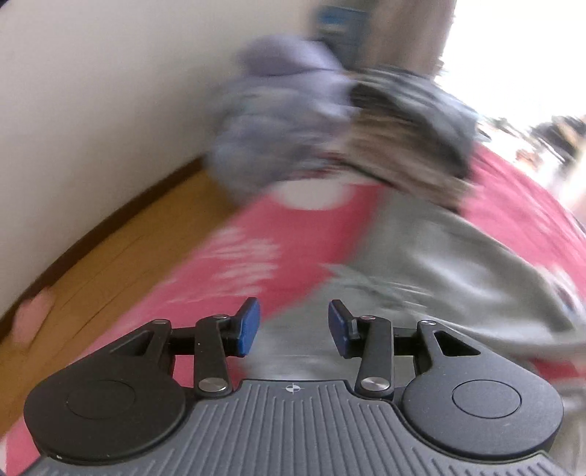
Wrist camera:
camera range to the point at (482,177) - 52.0 cm.
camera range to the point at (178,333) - 9.1 cm.
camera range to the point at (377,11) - 104.9 cm.
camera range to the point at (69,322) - 65.7 cm.
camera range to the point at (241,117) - 69.2 cm.
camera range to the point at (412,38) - 112.6 cm.
